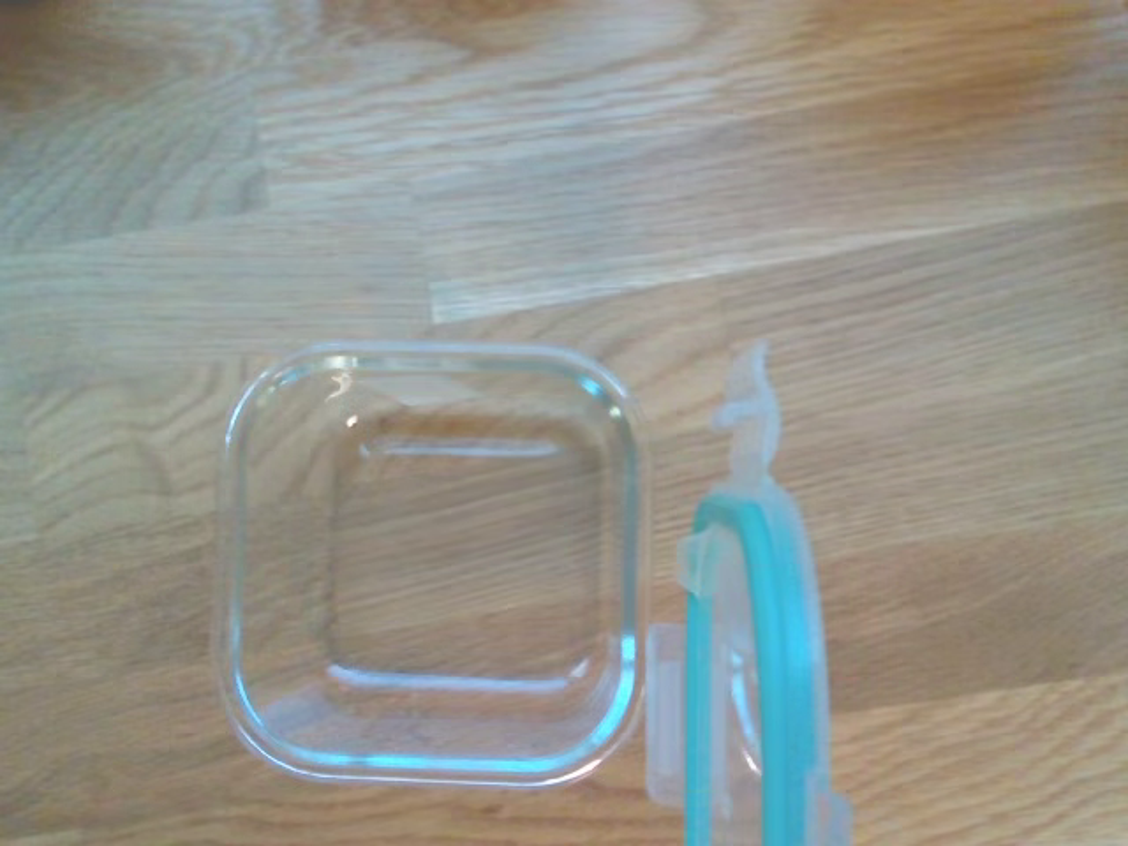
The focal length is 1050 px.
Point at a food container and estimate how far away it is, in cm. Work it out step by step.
Position in the image: (432, 617)
Endpoints: (531, 786), (537, 346)
Size in the image = √((537 - 531)² + (786 - 346)²) = 440 px
True size ≈ 14.5 cm
Distance from the camera = focal length × true size / size in the image = 1050 × 14.5 / 440 = 34.6 cm
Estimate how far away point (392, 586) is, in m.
0.366
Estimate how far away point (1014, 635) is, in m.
0.351
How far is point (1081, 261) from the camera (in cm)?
35.7
